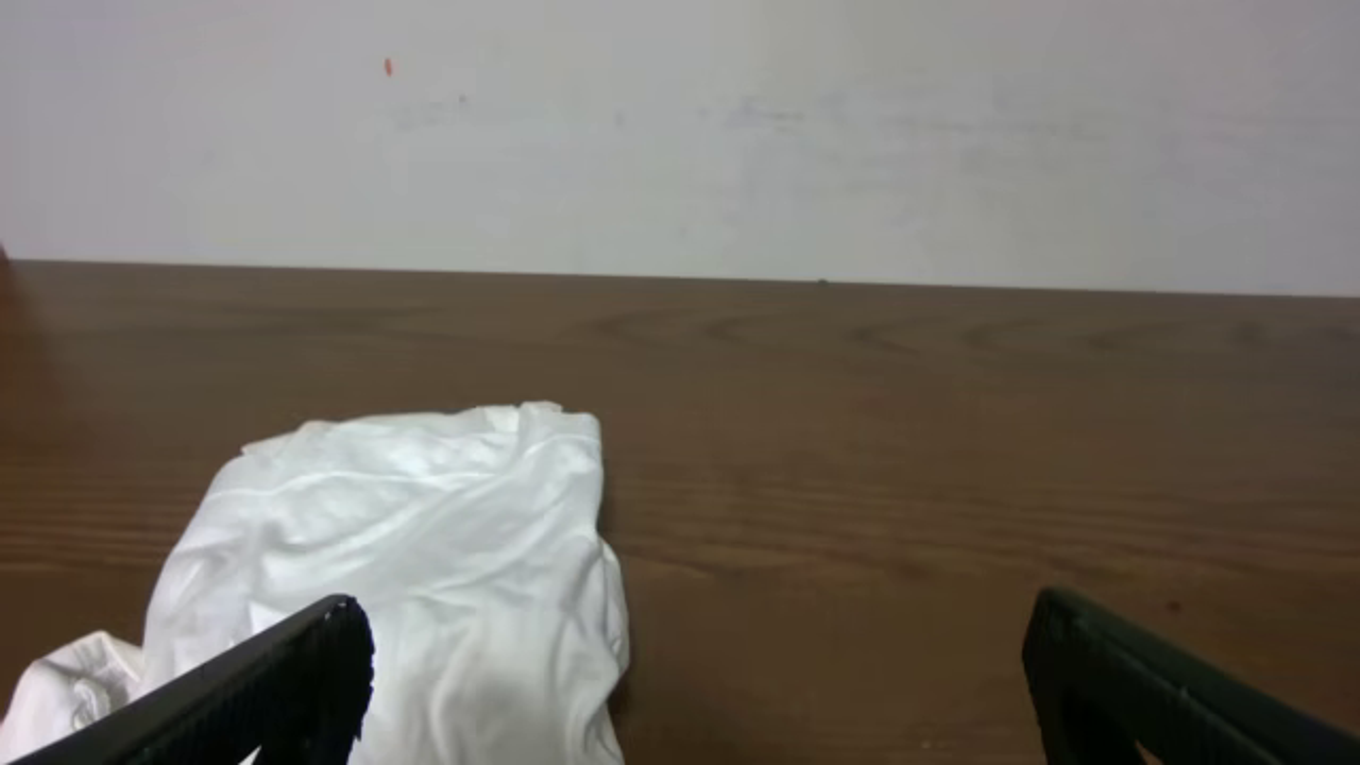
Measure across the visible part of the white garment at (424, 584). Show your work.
Real size: about 16.5 cm
Edges: (158, 584), (619, 584)
Size in the image = 619 - 158 = 461 px
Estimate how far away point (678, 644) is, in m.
0.288
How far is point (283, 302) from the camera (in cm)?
54.3
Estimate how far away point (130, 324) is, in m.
0.506
